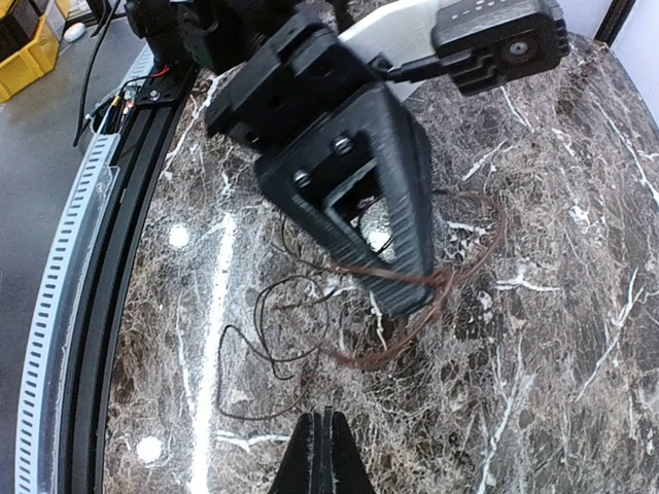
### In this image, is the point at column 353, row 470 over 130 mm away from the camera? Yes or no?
no

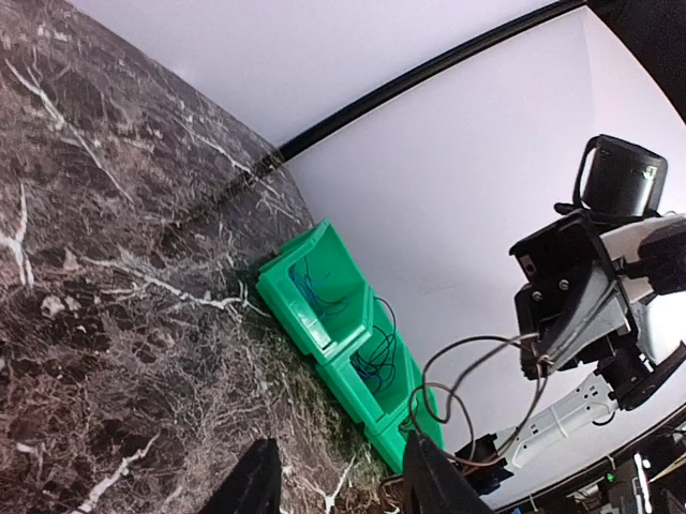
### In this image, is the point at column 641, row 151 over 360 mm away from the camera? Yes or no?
no

